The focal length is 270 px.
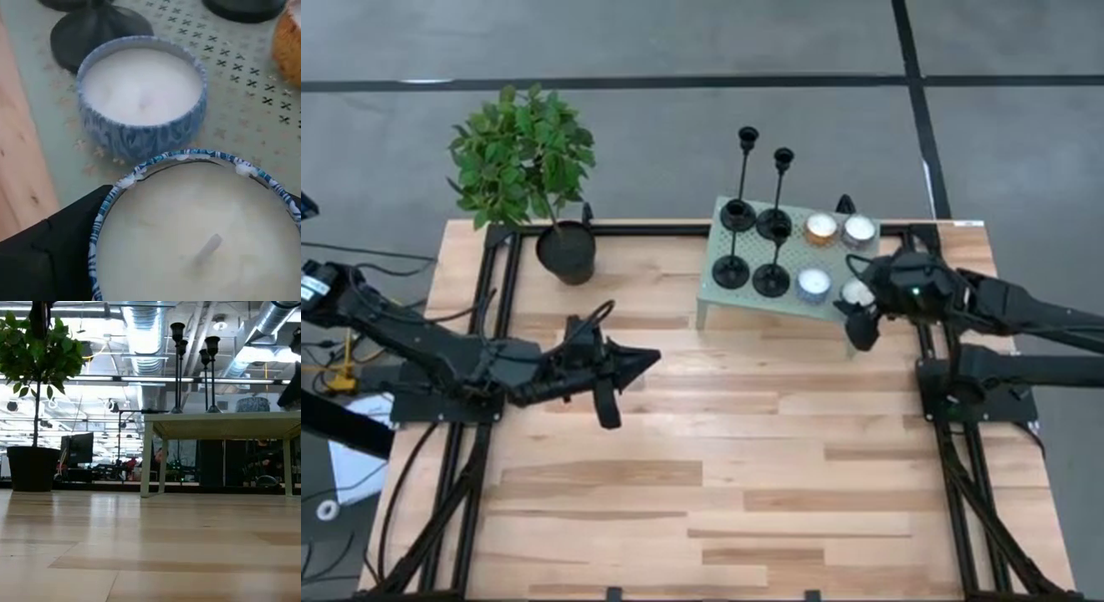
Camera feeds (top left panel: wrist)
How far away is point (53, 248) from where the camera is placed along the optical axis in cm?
6.3

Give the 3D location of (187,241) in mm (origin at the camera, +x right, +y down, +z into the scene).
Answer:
(10, 24, 72)

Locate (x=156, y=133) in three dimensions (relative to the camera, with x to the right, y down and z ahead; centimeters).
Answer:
(0.3, -0.7, 11.9)

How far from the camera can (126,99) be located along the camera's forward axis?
129 mm

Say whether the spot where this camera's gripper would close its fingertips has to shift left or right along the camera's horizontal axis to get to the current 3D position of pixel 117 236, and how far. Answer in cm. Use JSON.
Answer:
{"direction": "left", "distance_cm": 2.5}

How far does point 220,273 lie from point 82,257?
0.04 m

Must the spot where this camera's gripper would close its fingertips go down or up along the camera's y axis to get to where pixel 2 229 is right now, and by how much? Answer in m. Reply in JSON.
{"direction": "down", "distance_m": 0.059}

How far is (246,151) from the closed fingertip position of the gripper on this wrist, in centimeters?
5.3

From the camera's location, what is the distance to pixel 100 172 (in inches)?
5.39

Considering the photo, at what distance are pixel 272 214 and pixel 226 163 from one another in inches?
0.72

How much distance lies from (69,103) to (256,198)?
0.12m

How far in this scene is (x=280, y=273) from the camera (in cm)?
6.5

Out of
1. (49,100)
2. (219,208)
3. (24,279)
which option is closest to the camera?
(24,279)

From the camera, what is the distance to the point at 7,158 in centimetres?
31.8

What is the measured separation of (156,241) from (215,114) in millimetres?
102

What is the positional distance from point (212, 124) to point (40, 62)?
11.6cm

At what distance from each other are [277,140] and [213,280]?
4.11 inches

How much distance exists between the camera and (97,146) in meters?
0.14

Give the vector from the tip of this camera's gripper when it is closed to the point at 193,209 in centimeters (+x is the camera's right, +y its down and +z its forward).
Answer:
(-0.4, -0.2, -3.3)

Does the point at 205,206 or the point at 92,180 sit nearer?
the point at 205,206

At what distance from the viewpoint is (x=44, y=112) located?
0.16 m

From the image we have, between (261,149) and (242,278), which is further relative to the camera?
(261,149)

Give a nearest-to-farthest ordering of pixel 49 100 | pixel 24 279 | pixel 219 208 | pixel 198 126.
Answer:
pixel 24 279 → pixel 219 208 → pixel 198 126 → pixel 49 100

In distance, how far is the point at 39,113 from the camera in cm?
15.5

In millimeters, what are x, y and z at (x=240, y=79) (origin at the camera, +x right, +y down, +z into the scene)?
(58, -46, 171)

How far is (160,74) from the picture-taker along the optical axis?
13.6 cm
